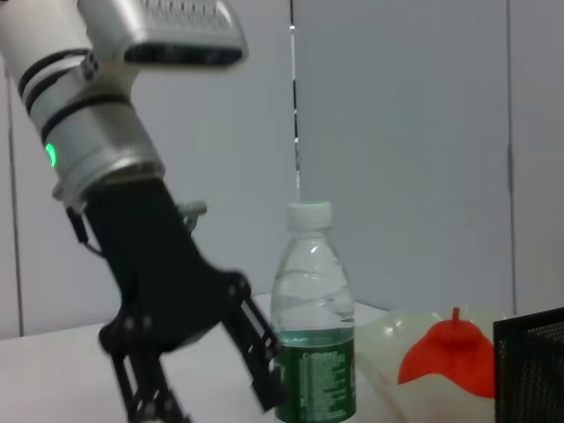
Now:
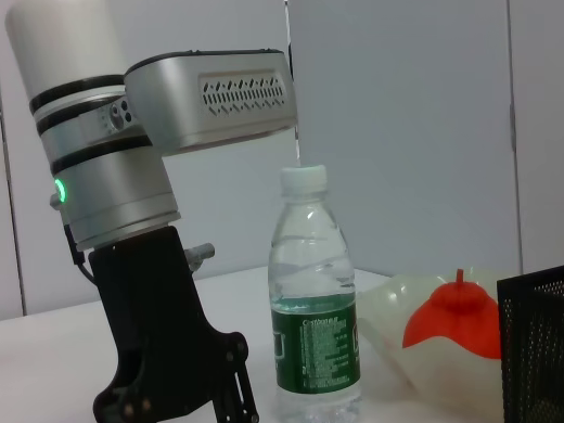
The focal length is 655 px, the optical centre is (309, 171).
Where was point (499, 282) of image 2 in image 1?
[495, 323]
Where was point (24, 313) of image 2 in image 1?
[21, 334]
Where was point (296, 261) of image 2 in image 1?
[299, 295]
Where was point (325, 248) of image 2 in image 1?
[327, 283]
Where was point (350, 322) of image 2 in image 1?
[349, 357]
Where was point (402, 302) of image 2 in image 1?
[399, 337]
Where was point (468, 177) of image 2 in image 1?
[465, 215]
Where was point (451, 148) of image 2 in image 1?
[450, 186]
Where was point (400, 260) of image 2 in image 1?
[396, 294]
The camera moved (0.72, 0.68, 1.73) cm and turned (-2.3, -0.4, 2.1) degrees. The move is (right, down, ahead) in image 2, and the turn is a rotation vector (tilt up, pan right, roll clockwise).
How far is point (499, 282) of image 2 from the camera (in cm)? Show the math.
Same point in image 1: (495, 323)
Lens distortion: small
Corrected for the turn = (495, 323) rotated by (2.3, 0.4, -2.1) degrees = (503, 289)
Shift in y = 289 - 282 = 7 px, too small to triangulate
Depth by eye ~ 36.9 cm
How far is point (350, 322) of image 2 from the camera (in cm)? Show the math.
Same point in image 1: (349, 357)
Lens distortion: small
Corrected for the turn = (349, 357) rotated by (2.3, 0.4, -2.1) degrees = (359, 327)
Shift in x = 359 - 350 = 9 px, too small to triangulate
Depth by eye ~ 44.2 cm
